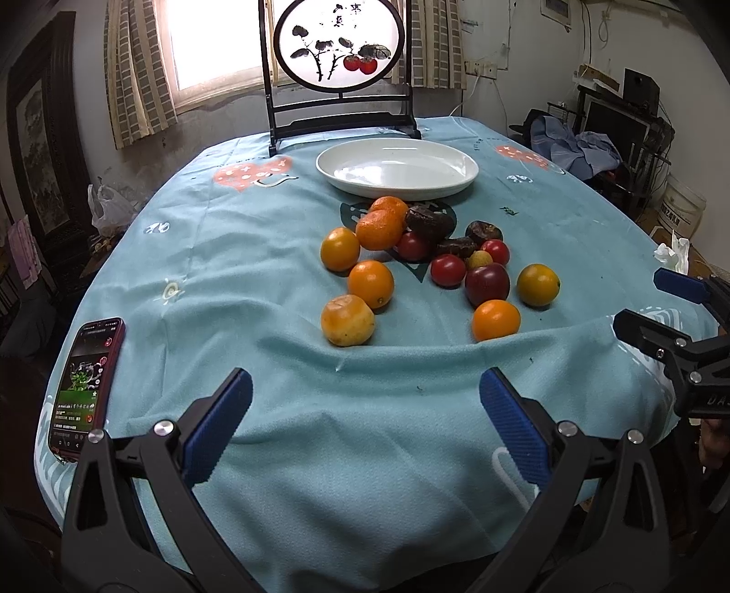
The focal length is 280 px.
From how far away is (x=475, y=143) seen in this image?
0.562 meters

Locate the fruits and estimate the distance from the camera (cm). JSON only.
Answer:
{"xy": [447, 271], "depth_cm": 23.3}

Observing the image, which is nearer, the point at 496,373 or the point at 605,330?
the point at 496,373

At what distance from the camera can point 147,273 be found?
273mm

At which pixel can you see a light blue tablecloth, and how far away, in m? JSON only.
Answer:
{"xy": [237, 283], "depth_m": 0.256}

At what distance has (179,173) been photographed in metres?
0.522

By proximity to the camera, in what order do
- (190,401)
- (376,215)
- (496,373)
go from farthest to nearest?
(376,215)
(190,401)
(496,373)

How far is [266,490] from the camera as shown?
0.119m

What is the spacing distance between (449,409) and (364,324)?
8.0cm

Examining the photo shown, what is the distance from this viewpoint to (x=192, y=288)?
0.252 metres

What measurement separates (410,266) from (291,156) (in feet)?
1.316

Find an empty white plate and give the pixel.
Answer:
(456,180)

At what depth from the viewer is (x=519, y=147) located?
570 millimetres

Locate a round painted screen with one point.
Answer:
(340, 41)

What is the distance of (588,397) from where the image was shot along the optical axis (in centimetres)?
13.9

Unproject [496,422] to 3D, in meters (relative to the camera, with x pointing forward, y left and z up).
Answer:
(0.091, -0.050, -0.051)

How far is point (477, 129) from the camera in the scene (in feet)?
2.178

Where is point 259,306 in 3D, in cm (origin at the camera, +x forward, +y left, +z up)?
(22.0, 8.7, -1.4)

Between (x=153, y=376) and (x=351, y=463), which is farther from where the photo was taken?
(x=153, y=376)

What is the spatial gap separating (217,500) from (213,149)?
2.767 ft

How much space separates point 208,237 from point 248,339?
18.7 cm

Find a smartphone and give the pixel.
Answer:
[86,383]
